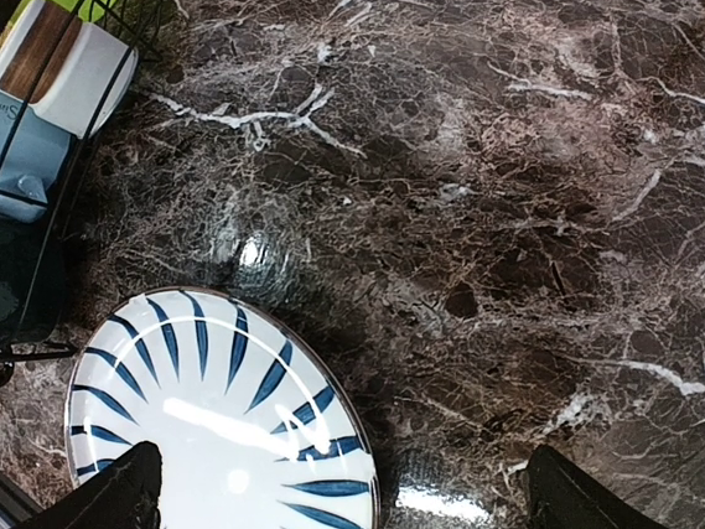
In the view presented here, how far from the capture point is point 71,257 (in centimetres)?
27.3

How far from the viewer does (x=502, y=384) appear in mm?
190

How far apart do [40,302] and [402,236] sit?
0.743ft

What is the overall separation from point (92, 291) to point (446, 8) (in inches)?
11.90

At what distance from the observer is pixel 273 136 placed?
0.240 metres

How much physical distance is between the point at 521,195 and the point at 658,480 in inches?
6.59

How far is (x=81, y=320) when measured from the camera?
262 mm

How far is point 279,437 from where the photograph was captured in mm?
189

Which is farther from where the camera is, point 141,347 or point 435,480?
point 141,347

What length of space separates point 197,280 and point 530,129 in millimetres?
205

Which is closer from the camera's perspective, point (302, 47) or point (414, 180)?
point (414, 180)

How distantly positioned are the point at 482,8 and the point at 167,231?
240 millimetres

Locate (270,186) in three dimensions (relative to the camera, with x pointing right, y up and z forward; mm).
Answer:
(-46, 44, 235)

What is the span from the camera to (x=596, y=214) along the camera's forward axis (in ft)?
0.618

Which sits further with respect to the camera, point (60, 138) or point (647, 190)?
point (60, 138)

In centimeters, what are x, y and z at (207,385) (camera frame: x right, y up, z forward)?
(-7.4, -6.2, 20.3)

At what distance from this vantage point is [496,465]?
0.605 feet

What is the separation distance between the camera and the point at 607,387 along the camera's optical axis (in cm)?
17.6

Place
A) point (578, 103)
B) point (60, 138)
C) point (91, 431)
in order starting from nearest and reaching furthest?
1. point (578, 103)
2. point (91, 431)
3. point (60, 138)

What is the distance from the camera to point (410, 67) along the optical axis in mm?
224

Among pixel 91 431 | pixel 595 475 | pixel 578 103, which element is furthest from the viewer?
pixel 91 431

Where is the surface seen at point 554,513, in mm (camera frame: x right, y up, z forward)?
(47, -58, 79)

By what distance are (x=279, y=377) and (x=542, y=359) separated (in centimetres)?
12.5
